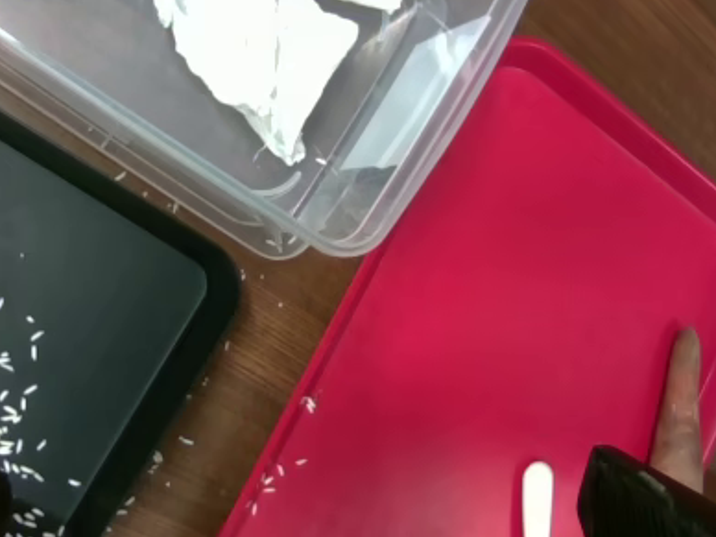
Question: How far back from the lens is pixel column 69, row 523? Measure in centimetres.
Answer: 28.7 cm, roughly.

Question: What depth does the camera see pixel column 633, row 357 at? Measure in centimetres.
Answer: The camera is 42.8 cm from pixel column 633, row 357.

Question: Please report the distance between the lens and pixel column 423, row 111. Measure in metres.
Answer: It's about 0.264 m away.

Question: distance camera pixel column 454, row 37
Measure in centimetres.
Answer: It's 28.3 cm away.

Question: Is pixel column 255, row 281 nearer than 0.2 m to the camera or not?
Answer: nope

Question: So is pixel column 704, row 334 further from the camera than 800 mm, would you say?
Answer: nope

